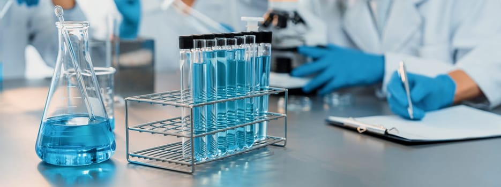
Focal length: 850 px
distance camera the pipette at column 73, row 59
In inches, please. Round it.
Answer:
about 42 in
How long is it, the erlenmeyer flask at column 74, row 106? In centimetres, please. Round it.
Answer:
about 18 cm
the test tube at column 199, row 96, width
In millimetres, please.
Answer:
about 17 mm
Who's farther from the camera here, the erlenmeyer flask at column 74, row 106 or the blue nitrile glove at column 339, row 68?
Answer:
the blue nitrile glove
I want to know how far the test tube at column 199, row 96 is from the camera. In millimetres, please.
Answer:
about 1042 mm
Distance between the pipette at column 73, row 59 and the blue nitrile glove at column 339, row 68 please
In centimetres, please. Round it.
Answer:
about 70 cm
